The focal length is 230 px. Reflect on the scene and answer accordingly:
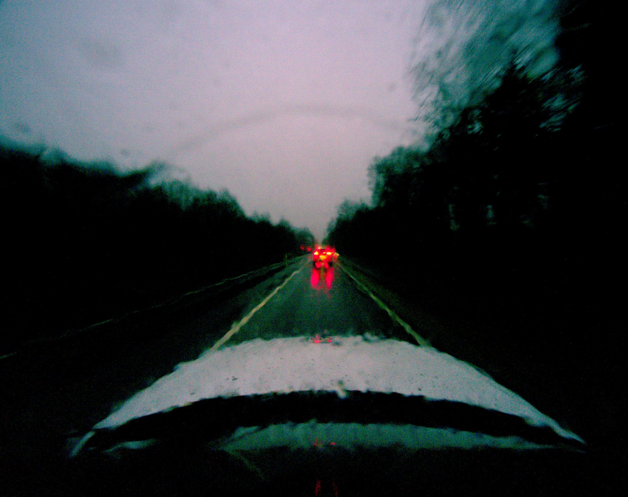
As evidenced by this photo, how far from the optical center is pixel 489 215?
43.4 ft

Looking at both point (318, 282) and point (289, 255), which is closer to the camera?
point (318, 282)

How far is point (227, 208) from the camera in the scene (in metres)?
40.7

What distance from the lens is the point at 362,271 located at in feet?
52.8

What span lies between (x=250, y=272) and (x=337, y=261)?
729 centimetres

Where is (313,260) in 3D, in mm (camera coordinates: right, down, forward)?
(-424, 1141, 20000)

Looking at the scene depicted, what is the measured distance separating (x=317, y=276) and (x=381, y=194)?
9.39m

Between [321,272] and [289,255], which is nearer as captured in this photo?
[321,272]

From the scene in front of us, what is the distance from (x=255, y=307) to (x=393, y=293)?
4.63 meters

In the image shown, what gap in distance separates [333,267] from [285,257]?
19.6 metres

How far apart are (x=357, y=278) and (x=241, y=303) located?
252 inches

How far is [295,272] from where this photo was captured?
589 inches

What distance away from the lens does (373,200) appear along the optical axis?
34057mm

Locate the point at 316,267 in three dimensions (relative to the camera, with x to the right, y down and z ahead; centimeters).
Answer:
(-15, 167, 2003)

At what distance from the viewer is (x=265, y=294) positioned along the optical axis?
7455 millimetres

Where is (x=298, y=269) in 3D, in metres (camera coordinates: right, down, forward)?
(-1.44, 1.60, 16.97)

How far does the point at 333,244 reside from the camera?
20.1 m

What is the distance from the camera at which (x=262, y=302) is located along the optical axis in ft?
21.9

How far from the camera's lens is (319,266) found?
1995 centimetres

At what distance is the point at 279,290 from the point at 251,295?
4.94 feet
